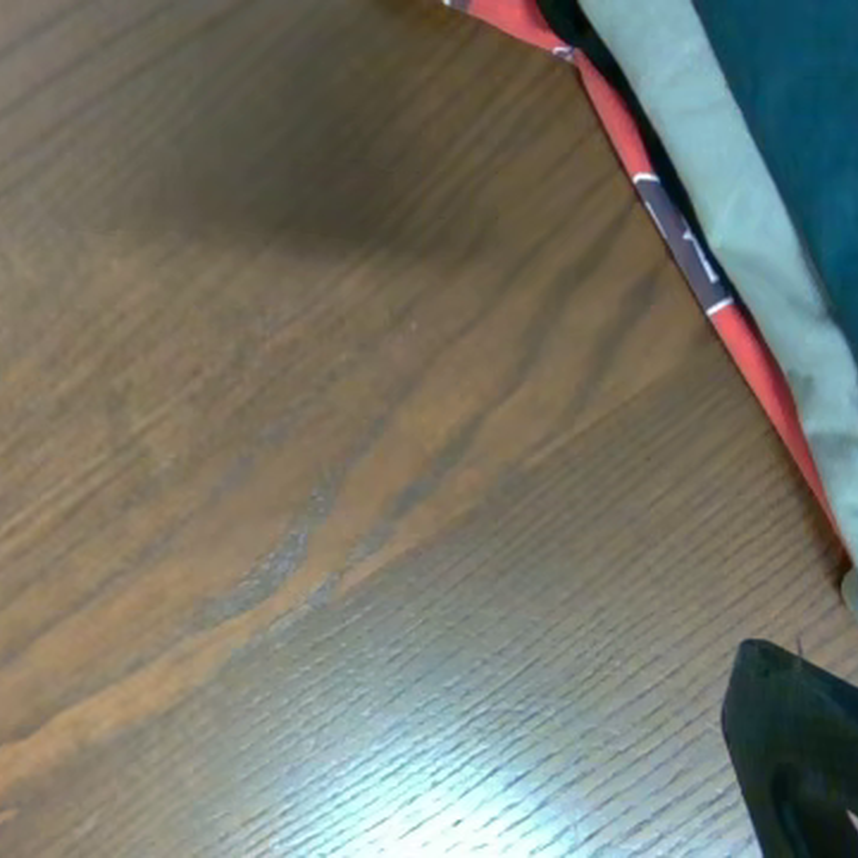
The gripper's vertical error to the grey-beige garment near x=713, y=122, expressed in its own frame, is 6.0 cm up.
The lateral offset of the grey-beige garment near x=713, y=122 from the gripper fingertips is 9.9 cm to the right.
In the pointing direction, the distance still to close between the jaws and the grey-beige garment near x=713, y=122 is 15.0 cm.
